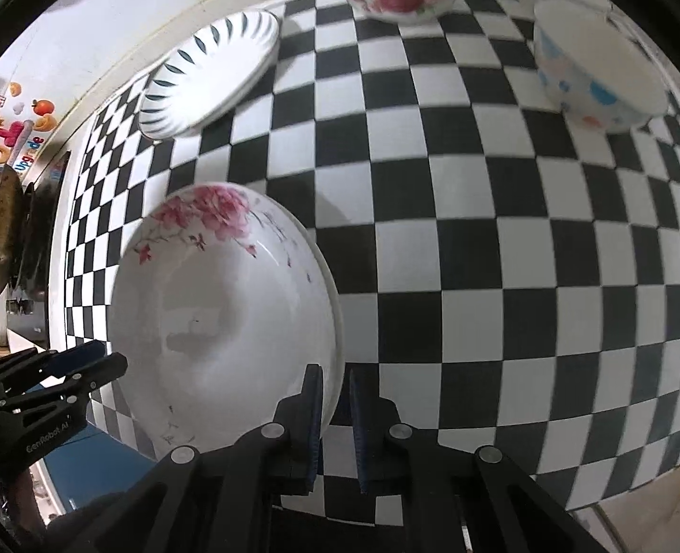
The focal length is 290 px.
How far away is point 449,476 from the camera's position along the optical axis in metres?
0.06

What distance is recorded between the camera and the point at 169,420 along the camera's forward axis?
0.571ft

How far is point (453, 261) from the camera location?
0.17m

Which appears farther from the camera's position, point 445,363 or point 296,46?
point 296,46

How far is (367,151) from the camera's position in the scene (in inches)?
7.51

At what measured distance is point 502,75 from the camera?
6.54 inches

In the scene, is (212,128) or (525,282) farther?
(212,128)

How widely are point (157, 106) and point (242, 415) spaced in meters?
0.34

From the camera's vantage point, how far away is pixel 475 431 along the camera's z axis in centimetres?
15.5

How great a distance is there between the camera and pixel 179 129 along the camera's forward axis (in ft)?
0.76

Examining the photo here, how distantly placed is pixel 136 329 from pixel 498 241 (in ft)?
0.88

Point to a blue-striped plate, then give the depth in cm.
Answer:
[208, 72], 24.8 cm

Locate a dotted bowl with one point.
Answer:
(598, 72)

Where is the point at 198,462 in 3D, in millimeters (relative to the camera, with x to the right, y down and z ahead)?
(-38, 49, 61)

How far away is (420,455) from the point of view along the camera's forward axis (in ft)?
0.21

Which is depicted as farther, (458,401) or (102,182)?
(102,182)

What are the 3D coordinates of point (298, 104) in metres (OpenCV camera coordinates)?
(-0.033, -0.141, 0.209)

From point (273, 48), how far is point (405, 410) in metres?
0.31

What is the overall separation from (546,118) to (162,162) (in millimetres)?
348
